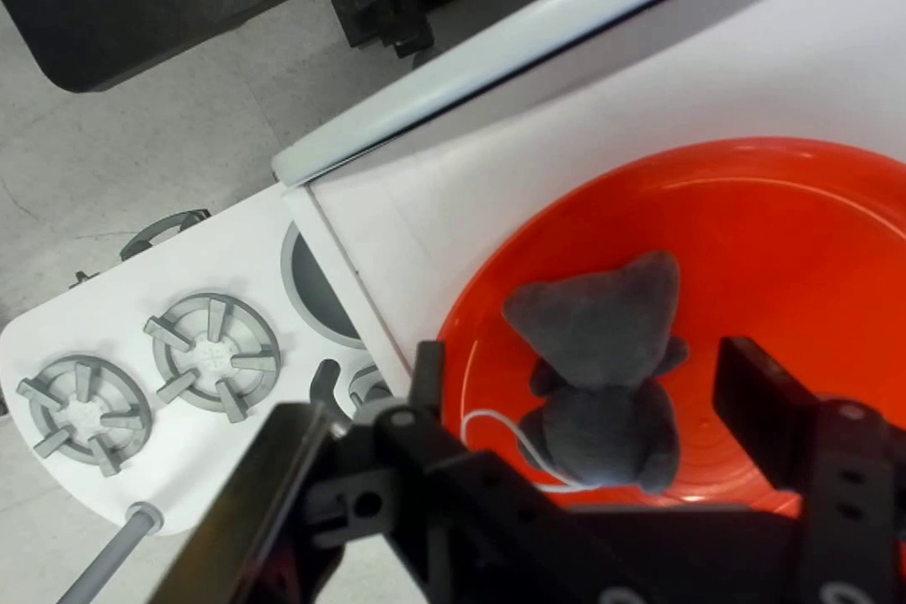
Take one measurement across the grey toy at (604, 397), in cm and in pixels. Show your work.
Actual size: about 5.6 cm
Endpoints: (588, 275), (617, 485)
Apparent size = sqrt((617 - 588)^2 + (485 - 275)^2) = 212 px
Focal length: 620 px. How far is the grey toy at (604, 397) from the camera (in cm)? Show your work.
Distance from the camera = focal length * actual size / apparent size = 620 * 5.6 / 212 = 16.4 cm
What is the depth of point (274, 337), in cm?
62.8
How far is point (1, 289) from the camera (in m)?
1.12
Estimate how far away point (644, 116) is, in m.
0.18
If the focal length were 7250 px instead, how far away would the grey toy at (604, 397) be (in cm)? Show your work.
Distance from the camera = focal length * actual size / apparent size = 7250 * 5.6 / 212 = 191.5 cm
